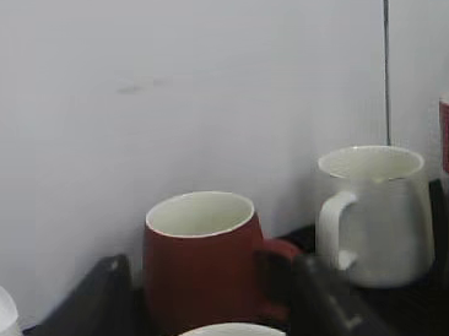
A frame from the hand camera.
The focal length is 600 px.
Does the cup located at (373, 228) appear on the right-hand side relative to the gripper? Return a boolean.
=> true
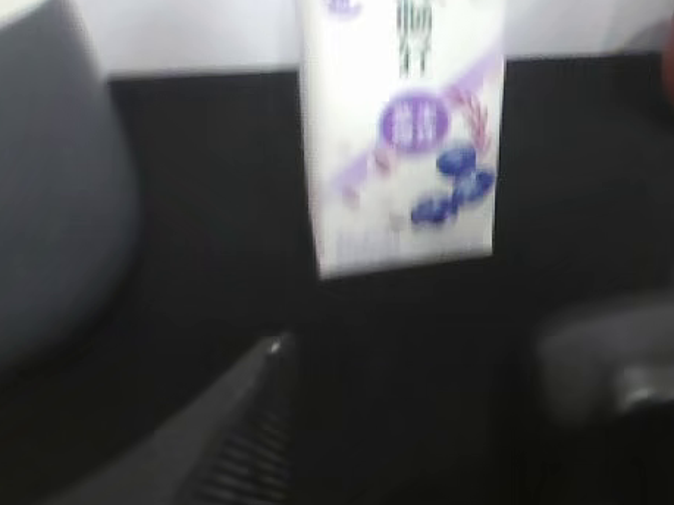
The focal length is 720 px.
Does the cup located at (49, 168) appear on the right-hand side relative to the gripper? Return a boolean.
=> false
